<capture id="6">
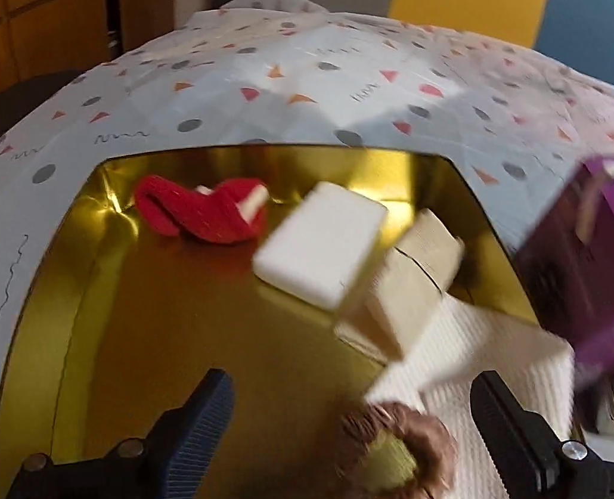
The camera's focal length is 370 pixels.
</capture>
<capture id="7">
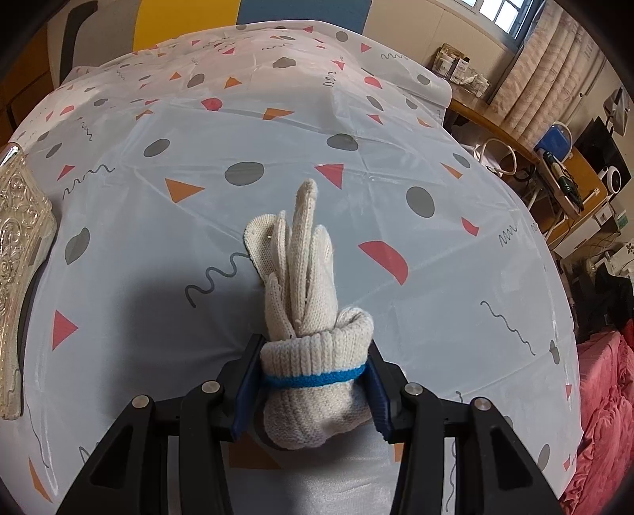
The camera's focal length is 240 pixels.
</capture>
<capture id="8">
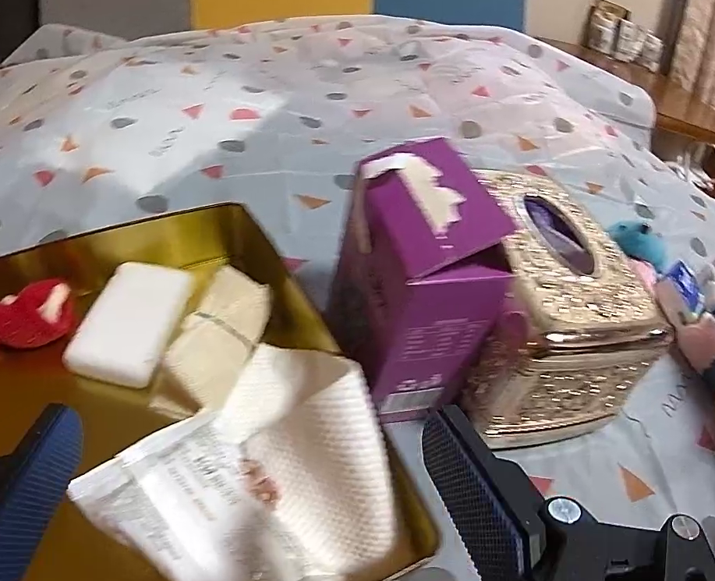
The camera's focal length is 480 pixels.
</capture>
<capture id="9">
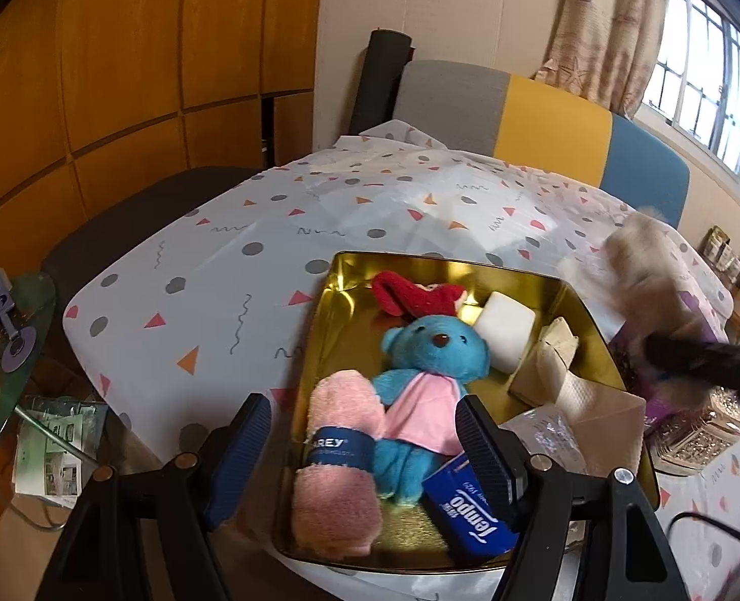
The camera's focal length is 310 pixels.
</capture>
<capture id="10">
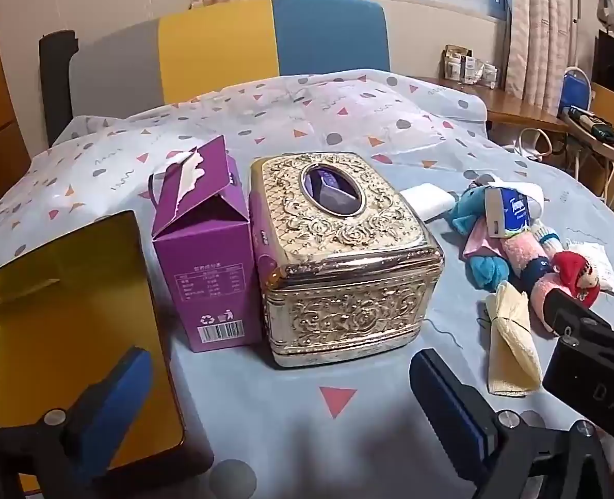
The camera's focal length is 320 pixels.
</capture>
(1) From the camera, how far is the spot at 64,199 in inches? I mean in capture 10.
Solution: Looks like 17.9 inches.
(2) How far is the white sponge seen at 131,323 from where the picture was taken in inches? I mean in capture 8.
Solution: Estimated at 11.0 inches.
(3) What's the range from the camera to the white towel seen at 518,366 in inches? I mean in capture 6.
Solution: Looks like 5.9 inches.
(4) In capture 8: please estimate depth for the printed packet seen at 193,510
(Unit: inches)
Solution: It's roughly 7.3 inches from the lens.
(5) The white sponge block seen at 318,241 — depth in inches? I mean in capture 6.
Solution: Roughly 9.1 inches.
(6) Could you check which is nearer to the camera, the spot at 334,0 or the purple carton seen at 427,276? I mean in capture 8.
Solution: That would be the purple carton seen at 427,276.
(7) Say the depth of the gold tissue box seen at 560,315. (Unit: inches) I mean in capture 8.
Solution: Roughly 9.1 inches.
